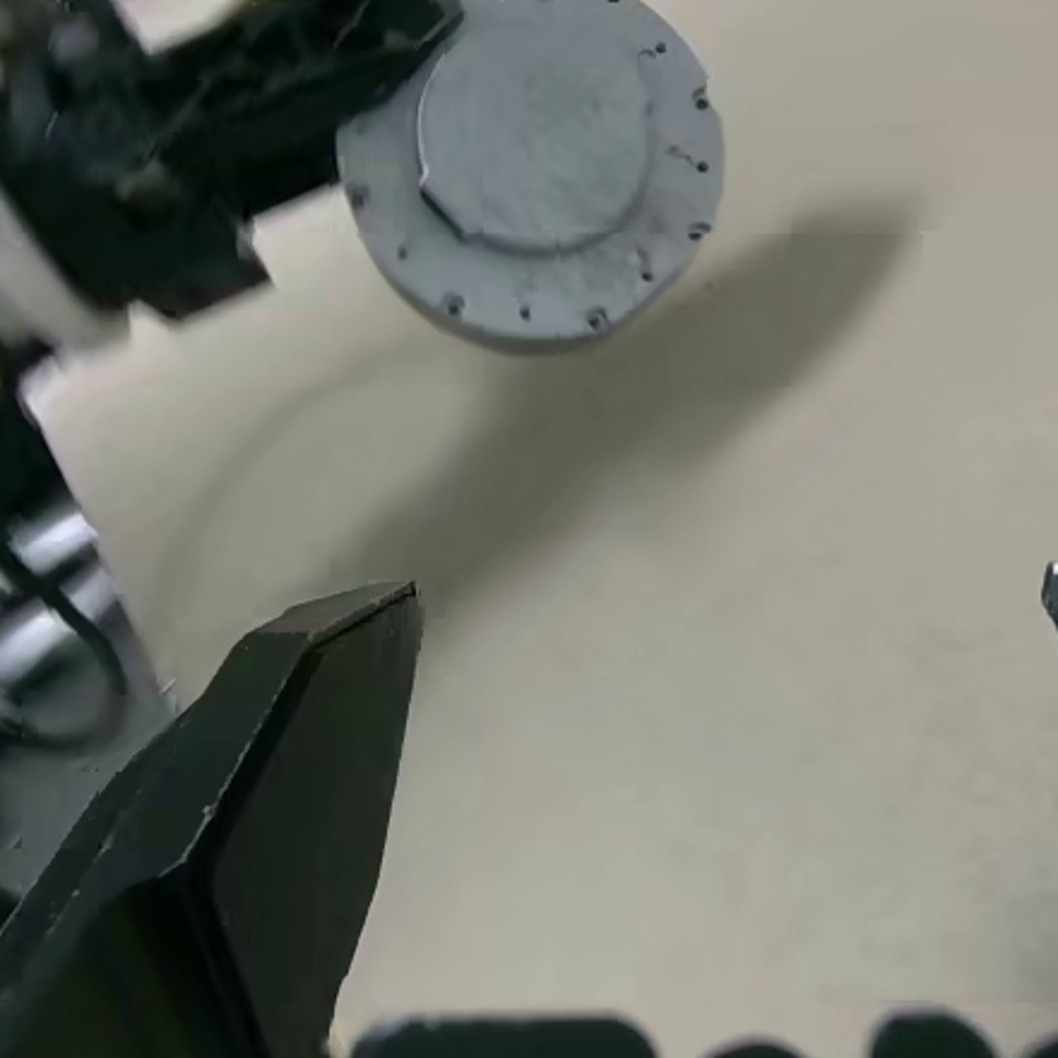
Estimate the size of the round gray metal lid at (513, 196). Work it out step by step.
True size ≈ 8.8 cm
Edge pixels: (431, 316), (645, 8)
Size in pixels = √((645 − 431)² + (316 − 8)²) = 375 px
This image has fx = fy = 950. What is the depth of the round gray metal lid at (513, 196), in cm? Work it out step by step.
Depth = focal length × true size ÷ size in pixels = 950 × 8.8 ÷ 375 = 22.3 cm
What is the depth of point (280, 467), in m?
0.328
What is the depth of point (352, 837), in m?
0.079
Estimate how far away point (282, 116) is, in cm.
19.9
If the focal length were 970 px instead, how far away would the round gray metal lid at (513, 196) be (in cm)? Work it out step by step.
Depth = focal length × true size ÷ size in pixels = 970 × 8.8 ÷ 375 = 22.8 cm
